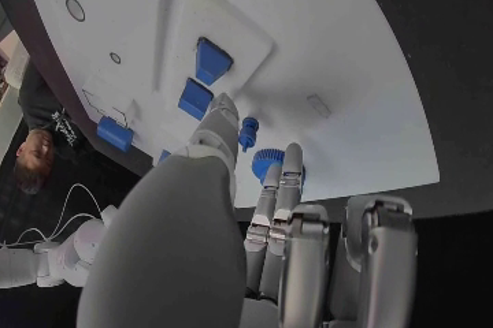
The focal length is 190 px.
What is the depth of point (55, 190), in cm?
87.5
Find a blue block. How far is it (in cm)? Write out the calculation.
Pixel: (212, 62)
Opposite edges: (197, 78), (218, 48)
Size in pixels = sqrt((218 - 197)^2 + (78 - 48)^2) = 37 px
Physical size ≈ 2.0 cm
Depth = focal length * physical size / size in pixels = 190 * 2.0 / 37 = 10.3 cm
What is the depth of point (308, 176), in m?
0.198
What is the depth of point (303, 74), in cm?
10.2
